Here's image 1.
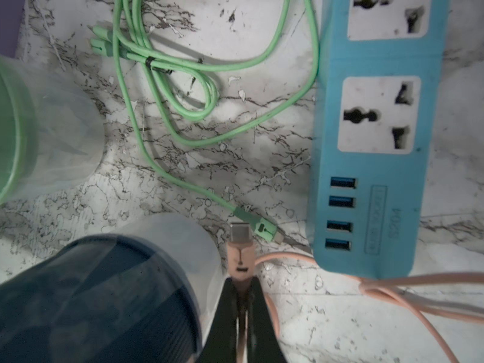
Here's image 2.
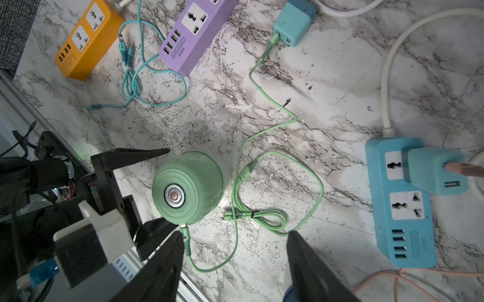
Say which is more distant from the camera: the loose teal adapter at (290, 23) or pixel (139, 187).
Pixel (139, 187), by depth.
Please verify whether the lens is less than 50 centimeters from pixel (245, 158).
Yes.
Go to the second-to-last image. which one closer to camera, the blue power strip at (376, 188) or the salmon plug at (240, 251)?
The salmon plug is the nearer one.
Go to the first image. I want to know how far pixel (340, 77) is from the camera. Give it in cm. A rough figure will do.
10 centimeters, roughly.
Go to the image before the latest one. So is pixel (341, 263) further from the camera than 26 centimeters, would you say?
No.
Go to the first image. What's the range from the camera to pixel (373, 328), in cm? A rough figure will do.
Approximately 14 centimeters.
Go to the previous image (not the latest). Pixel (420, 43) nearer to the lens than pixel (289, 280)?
Yes.
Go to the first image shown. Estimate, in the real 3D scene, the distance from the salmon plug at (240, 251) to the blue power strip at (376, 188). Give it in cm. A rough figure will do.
Looks like 8 centimeters.
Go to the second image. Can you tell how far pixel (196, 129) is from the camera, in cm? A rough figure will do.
31 centimeters, roughly.
